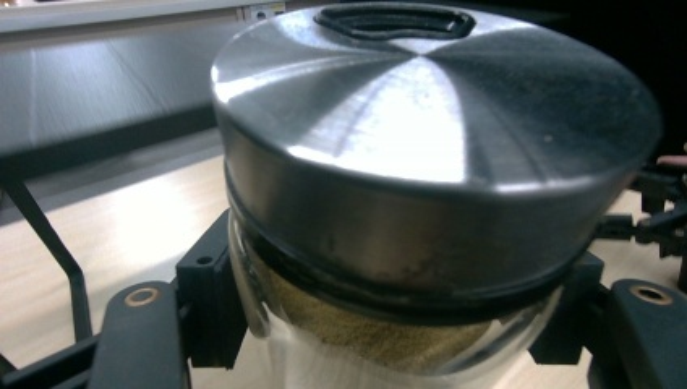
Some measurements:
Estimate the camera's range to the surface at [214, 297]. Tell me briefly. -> The surface at [214, 297] lies at roughly 7.3 cm from the camera.
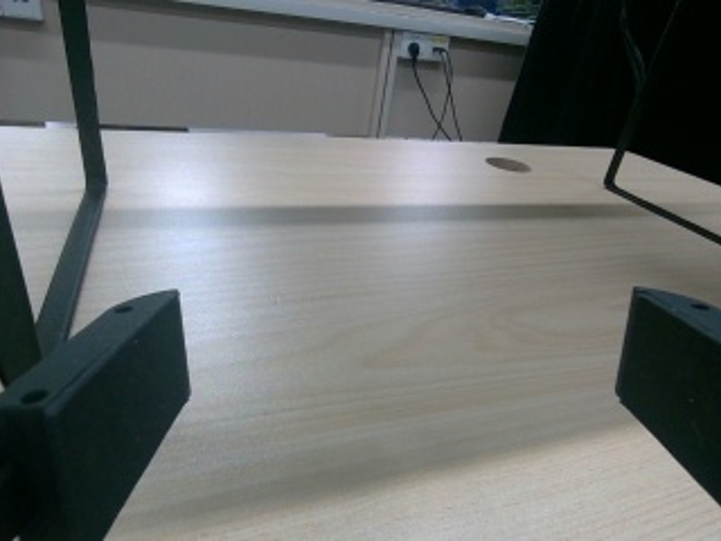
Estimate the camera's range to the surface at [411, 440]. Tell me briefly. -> The surface at [411, 440] lies at roughly 15.5 cm from the camera.
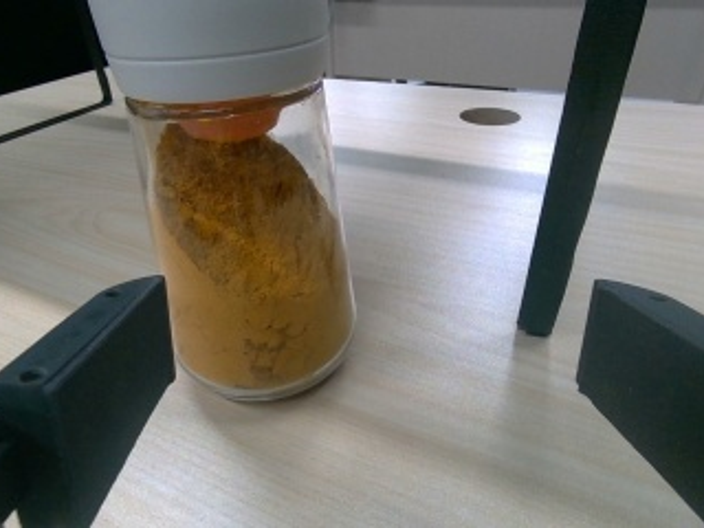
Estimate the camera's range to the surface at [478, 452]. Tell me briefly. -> The surface at [478, 452] lies at roughly 13.9 cm from the camera.
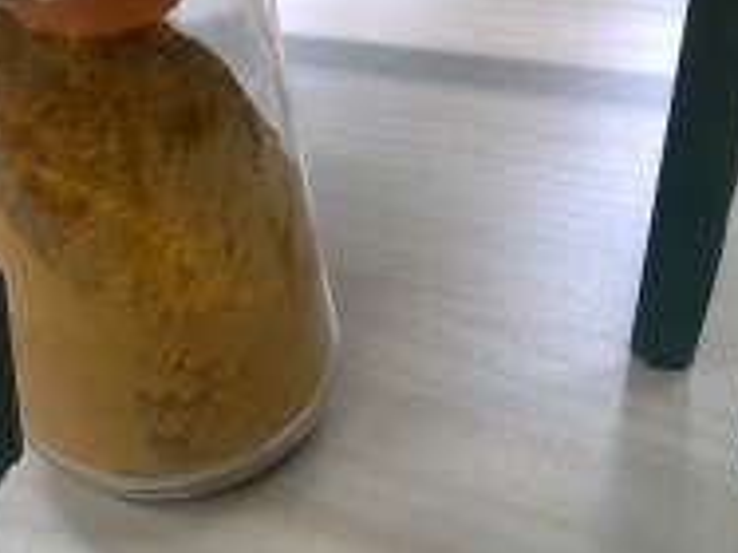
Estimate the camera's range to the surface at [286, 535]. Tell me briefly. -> The surface at [286, 535] lies at roughly 14.9 cm from the camera.
